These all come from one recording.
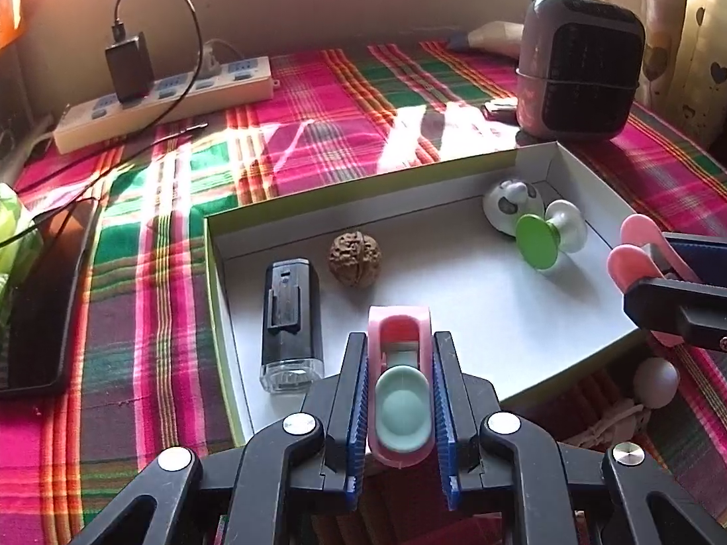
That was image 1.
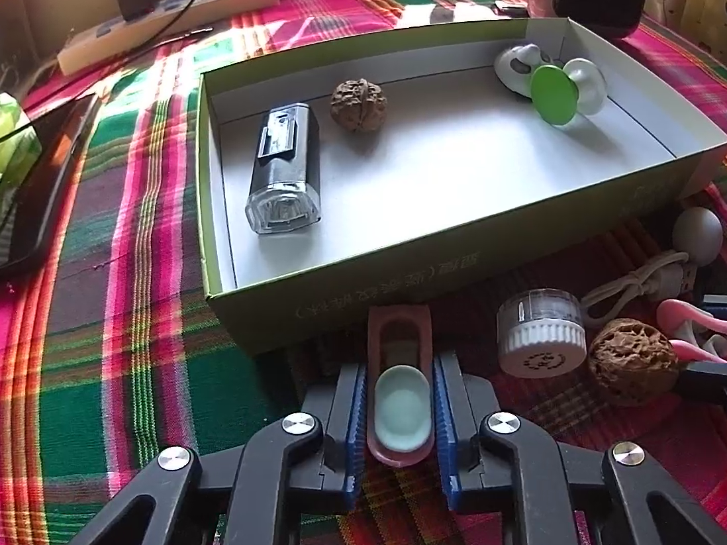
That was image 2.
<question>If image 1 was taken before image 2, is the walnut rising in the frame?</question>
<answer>Yes</answer>
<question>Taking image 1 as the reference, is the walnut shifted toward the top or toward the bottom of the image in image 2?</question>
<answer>Toward the top</answer>
